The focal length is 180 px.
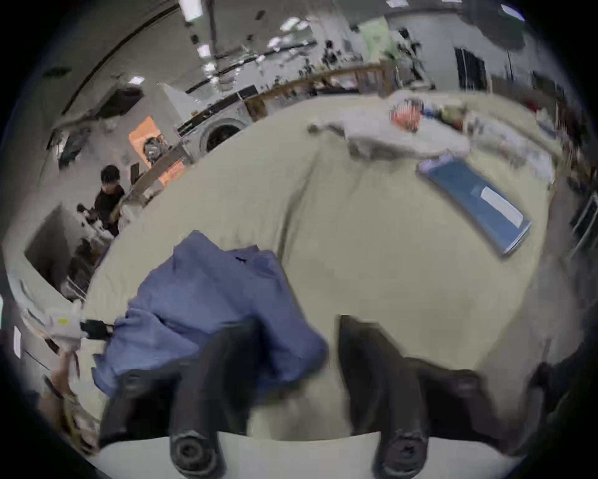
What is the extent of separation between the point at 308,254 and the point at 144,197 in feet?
6.892

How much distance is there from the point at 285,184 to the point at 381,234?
0.497ft

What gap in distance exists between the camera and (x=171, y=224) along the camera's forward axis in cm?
34.6

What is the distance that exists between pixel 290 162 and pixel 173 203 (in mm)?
393

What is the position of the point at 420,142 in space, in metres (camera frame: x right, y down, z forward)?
(0.165, -0.132, 0.180)

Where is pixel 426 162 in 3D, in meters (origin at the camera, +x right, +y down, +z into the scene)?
(0.152, -0.091, 0.163)

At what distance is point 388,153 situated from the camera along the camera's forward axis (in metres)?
0.204

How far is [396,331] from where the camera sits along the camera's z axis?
0.331ft

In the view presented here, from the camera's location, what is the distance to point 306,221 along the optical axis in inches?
7.32

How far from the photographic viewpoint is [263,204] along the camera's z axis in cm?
23.4

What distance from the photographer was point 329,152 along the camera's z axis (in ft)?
0.830

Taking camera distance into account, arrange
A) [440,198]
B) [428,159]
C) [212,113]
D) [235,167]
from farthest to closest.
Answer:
1. [212,113]
2. [235,167]
3. [428,159]
4. [440,198]

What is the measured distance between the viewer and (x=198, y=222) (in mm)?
287

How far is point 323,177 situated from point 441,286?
0.182 meters

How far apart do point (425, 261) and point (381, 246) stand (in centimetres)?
4.0

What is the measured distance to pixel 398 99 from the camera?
0.231m

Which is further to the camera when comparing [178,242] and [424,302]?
[178,242]

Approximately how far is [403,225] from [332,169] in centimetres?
12.6

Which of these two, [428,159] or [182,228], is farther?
[182,228]

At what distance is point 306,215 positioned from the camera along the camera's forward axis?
0.192 metres

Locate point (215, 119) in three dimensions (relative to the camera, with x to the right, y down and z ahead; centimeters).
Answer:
(-66.6, -96.6, 110.8)

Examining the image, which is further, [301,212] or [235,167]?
[235,167]

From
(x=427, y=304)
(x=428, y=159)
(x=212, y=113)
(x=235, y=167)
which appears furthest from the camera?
(x=212, y=113)
